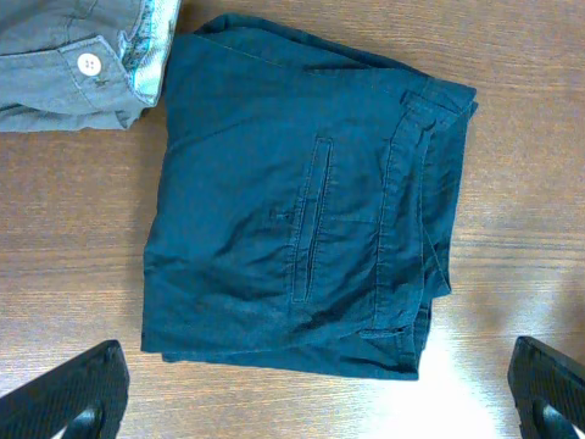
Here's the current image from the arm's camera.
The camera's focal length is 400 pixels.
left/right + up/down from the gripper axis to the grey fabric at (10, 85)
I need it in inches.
left: 8.6in, up: 1.4in
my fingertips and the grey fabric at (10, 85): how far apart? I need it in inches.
roughly 12.2in
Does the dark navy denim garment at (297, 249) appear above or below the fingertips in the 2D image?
above
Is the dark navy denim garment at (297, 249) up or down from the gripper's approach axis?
down
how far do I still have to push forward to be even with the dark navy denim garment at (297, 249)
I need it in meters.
roughly 0.211m
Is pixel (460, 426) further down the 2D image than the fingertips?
yes
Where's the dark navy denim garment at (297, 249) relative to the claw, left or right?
left
